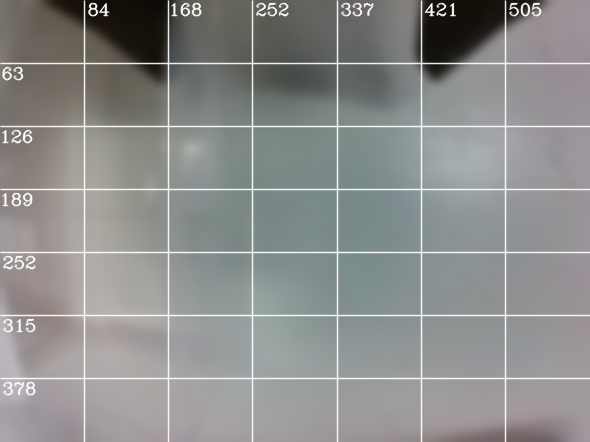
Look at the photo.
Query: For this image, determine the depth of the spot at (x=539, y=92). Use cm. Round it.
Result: 11 centimetres.
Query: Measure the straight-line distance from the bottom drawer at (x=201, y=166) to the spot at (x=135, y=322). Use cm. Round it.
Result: 9 centimetres.
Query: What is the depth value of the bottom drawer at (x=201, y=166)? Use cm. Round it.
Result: 13 centimetres.
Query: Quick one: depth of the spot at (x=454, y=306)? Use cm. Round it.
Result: 12 centimetres.
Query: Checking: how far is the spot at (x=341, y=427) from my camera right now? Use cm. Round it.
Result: 14 centimetres.
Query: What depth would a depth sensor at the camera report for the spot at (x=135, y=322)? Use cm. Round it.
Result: 15 centimetres.
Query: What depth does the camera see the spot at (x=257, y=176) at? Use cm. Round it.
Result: 13 centimetres.
